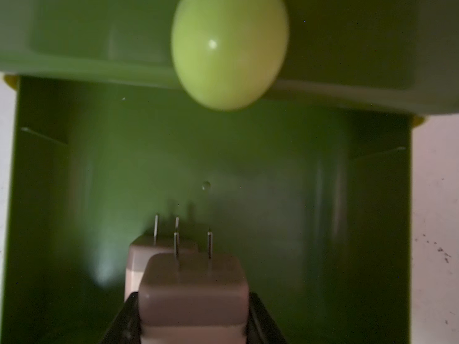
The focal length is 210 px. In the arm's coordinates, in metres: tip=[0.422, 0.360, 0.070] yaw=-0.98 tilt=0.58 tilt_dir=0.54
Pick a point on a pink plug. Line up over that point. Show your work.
Pink plug: at (193, 281)
Where the gripper would land: (199, 305)
Offset right in the picture ≈ -0.003 m
Offset up in the picture ≈ 0.017 m
Picture right, in the arm's axes = (cos(yaw), sin(yaw)) = (cos(-0.98), sin(-0.98)) = (0.557, -0.830)
Picture up, in the arm's axes = (-sin(yaw), cos(yaw)) = (0.830, 0.557)
Move = offset right * picture right + offset up * picture up = -0.003 * (0.557, -0.830) + 0.017 * (0.830, 0.557) = (0.012, 0.012) m
New position = tip + move = (0.422, 0.360) + (0.012, 0.012) = (0.434, 0.372) m
Length of the move = sqrt(0.012^2 + 0.012^2) = 0.017 m
Lined up before moving (within 0.02 m)? 0.017 < 0.02, so yes
